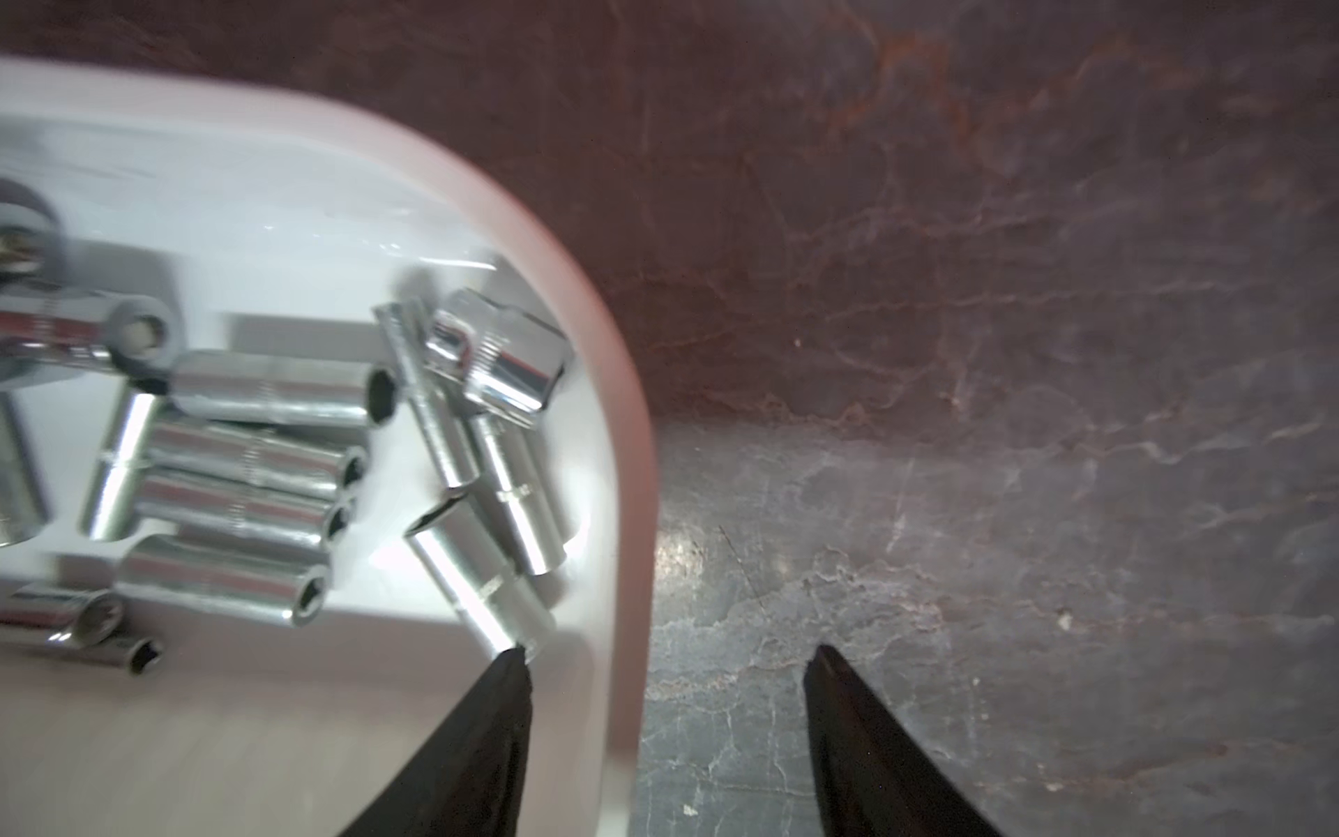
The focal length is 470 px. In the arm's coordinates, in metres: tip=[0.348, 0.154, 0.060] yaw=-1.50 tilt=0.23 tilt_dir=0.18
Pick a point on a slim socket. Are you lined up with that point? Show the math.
Slim socket: at (253, 585)
Spot straight below the gripper: (668, 553)
Gap right in the picture ≈ -0.117 m
Gap up in the picture ≈ -0.005 m
Picture right, in the arm's axes = (cos(yaw), sin(yaw)) = (cos(-1.50), sin(-1.50)) = (0.071, -0.997)
Picture up, in the arm's axes = (-sin(yaw), cos(yaw)) = (0.997, 0.071)
Move = gap right × picture right + gap up × picture up = -0.117 × (0.071, -0.997) + (-0.005) × (0.997, 0.071) = (-0.013, 0.116) m
New position = tip + move = (0.348, 0.154) + (-0.013, 0.116) = (0.335, 0.270) m
Length of the move = √((-0.013)² + 0.116²) = 0.117 m
Lined up (within 0.02 m)? 0.117 ≥ 0.02, so no
